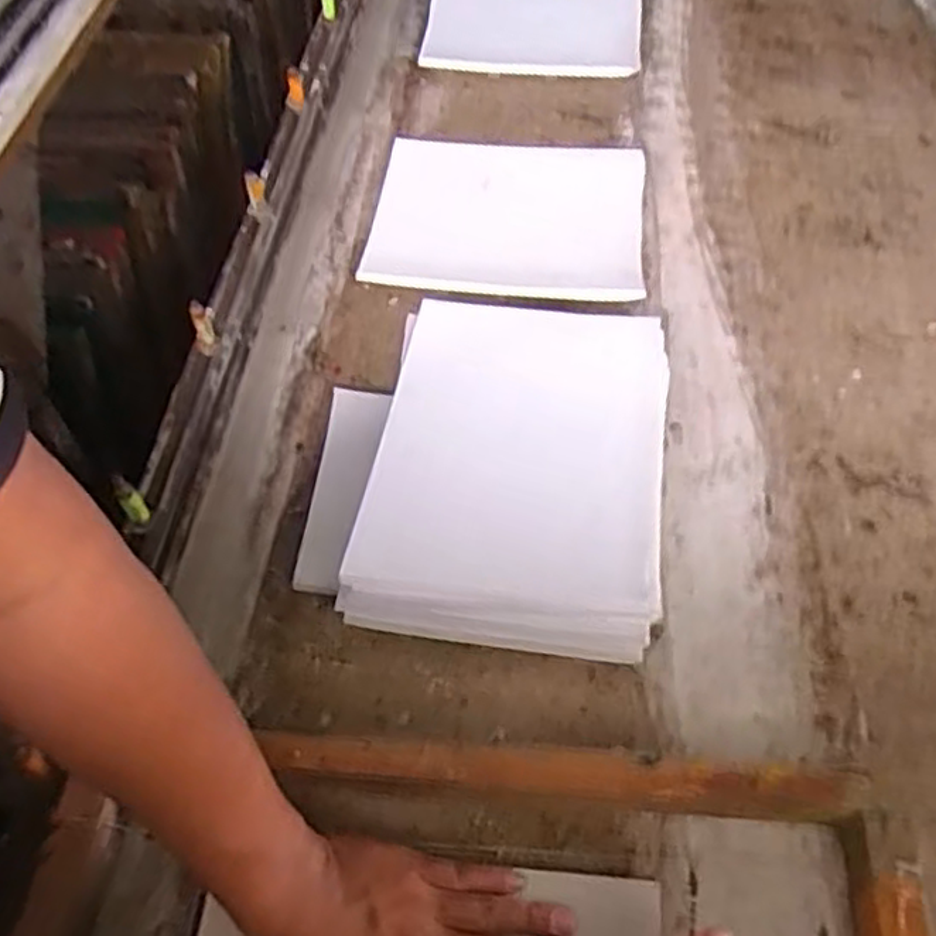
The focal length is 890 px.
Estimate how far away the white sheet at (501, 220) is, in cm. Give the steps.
Endpoints: (374, 215), (643, 227)
Actual size ~ 27.6 cm
Apparent size = sqrt((643 - 374)**2 + (227 - 215)**2) = 269 px
Depth = focal length * actual size / apparent size = 890 * 27.6 / 269 = 91.3 cm
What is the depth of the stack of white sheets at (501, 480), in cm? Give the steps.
Endpoints: (501, 305), (501, 648)
Actual size ~ 27.4 cm
Apparent size = 648 - 305 = 343 px
Depth = focal length * actual size / apparent size = 890 * 27.4 / 343 = 71.1 cm
